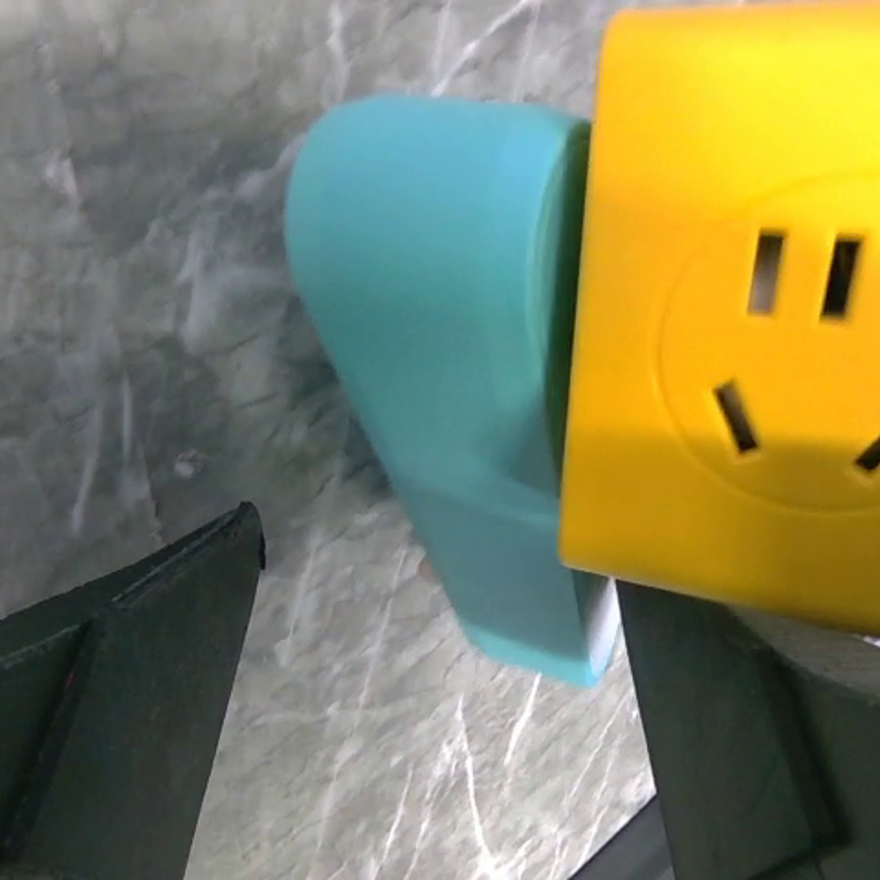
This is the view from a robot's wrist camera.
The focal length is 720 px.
the teal plug from gripper fingertips (inches) = 3
